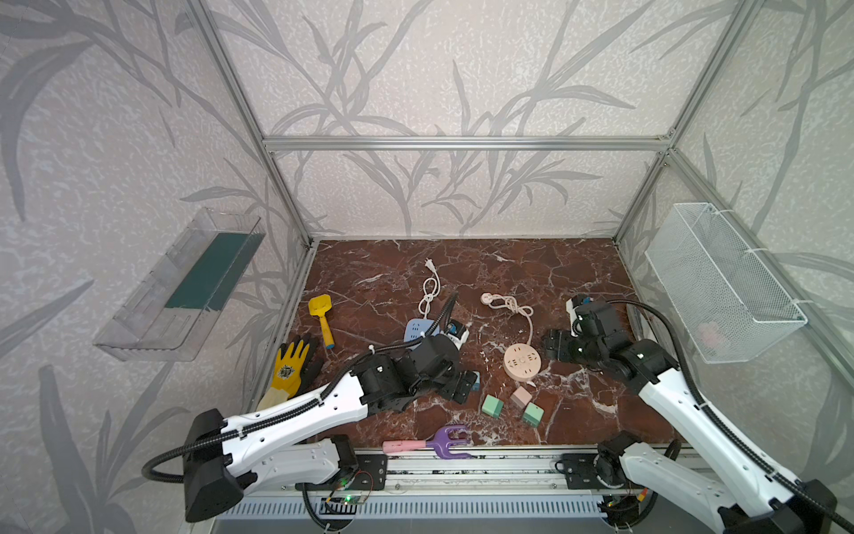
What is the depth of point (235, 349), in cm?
87.9
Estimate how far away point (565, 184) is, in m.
1.112
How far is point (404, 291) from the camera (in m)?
1.092
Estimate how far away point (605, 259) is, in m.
1.183
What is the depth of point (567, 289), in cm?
109.4
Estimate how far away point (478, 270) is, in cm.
114.9
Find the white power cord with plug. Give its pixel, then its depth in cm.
(431, 286), 109.5 cm
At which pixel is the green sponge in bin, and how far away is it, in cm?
(214, 276), 65.4 cm
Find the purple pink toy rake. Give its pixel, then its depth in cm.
(441, 442), 78.2 cm
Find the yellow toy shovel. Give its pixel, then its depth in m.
(319, 305), 1.028 m
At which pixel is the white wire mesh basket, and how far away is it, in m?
(716, 314), 0.800 m
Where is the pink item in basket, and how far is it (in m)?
(707, 331), 0.761 m
